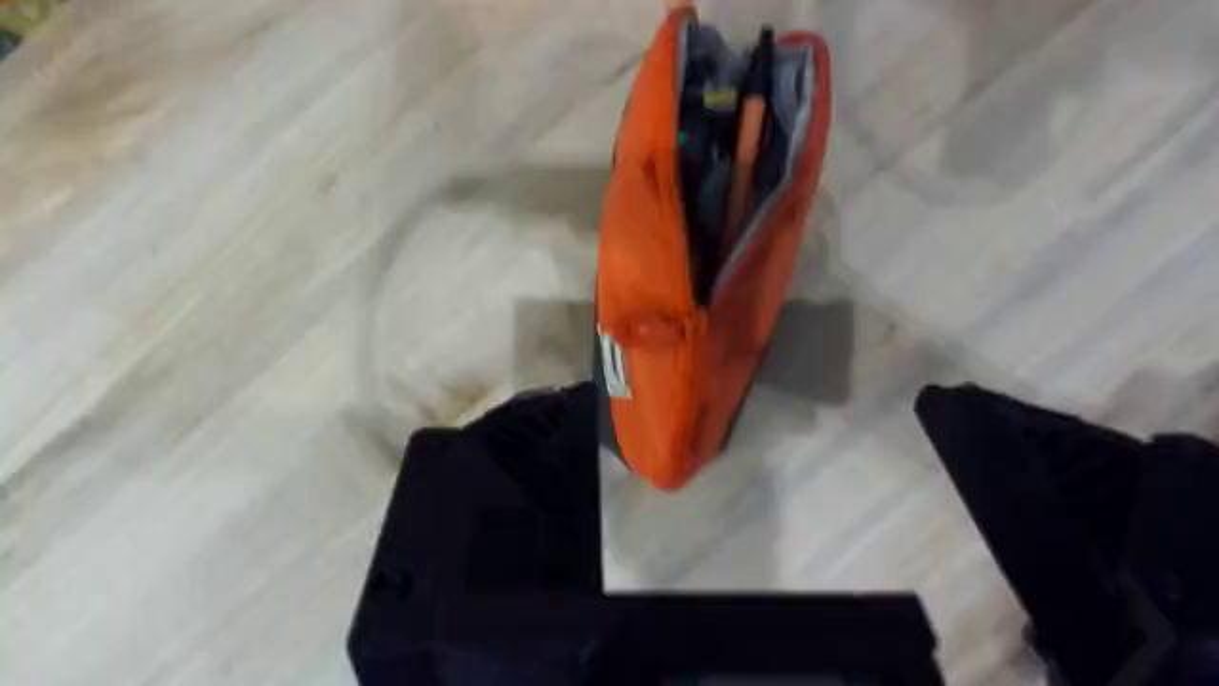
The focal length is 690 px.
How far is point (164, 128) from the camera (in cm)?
37.2
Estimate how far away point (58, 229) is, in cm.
37.5
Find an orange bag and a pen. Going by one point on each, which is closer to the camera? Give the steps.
Orange bag: pixel (696, 286), depth ≈ 29.8 cm
Pen: pixel (749, 141), depth ≈ 33.6 cm
Depths: 29.8 < 33.6
Closer to the camera: orange bag
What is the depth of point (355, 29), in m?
0.37
